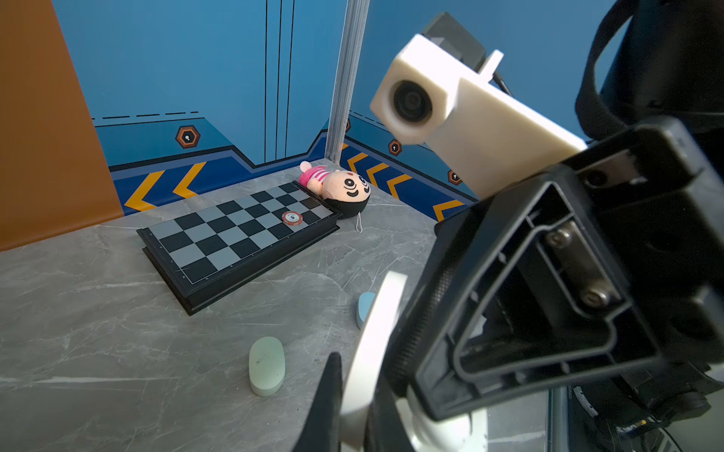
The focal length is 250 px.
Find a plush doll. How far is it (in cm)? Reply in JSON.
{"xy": [340, 187], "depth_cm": 54.8}
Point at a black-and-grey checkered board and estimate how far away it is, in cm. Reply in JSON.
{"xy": [217, 236], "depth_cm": 41.9}
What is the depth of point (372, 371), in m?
0.073
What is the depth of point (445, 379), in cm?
7.4
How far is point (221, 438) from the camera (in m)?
0.258
